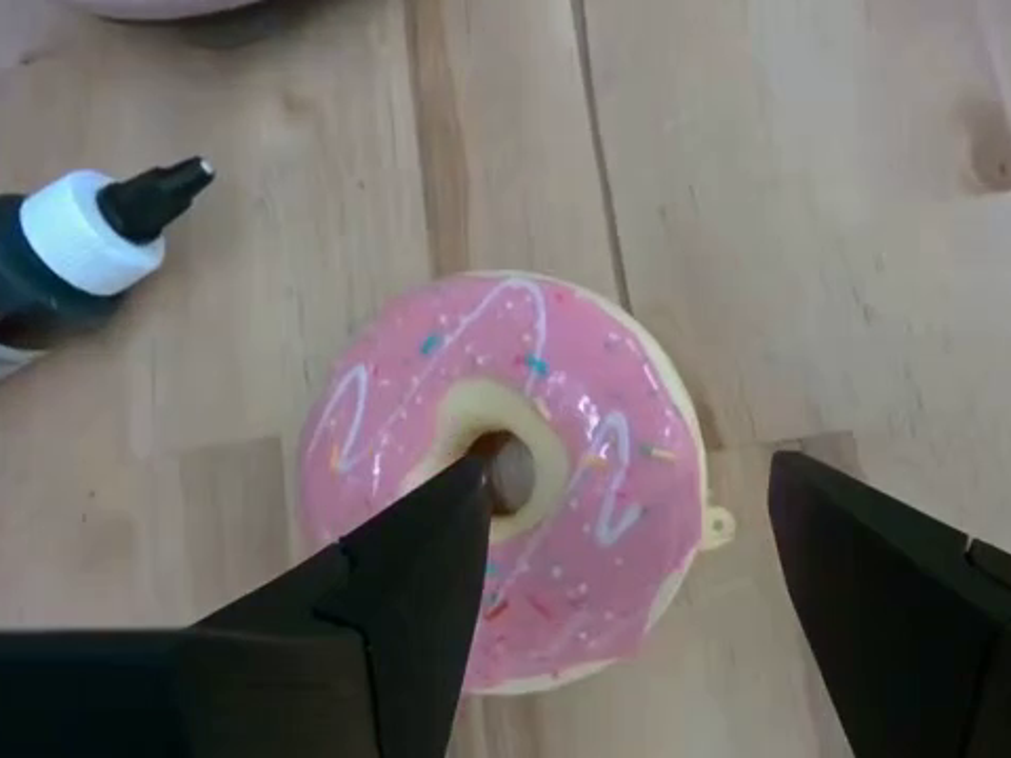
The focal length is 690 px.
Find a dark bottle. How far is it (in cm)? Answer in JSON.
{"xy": [26, 285], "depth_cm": 15.6}
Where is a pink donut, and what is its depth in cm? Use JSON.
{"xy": [510, 479], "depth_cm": 13.5}
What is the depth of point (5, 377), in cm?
17.6
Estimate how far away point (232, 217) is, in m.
0.181
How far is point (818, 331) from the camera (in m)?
0.147
